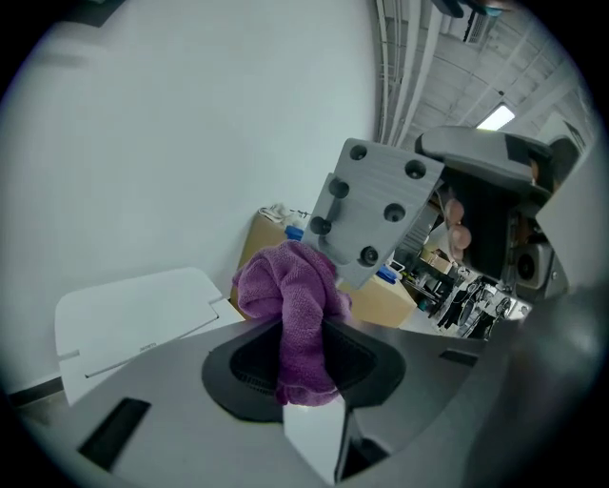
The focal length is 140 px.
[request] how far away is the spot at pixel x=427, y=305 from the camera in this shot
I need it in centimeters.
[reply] 227
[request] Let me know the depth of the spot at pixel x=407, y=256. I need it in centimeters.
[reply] 271
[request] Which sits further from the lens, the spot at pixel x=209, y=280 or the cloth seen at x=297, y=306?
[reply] spot at pixel x=209, y=280
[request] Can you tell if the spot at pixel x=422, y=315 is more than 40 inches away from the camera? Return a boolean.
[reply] True
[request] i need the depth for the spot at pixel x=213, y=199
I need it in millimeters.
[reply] 428
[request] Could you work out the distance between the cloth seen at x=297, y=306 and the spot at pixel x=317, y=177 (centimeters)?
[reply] 109
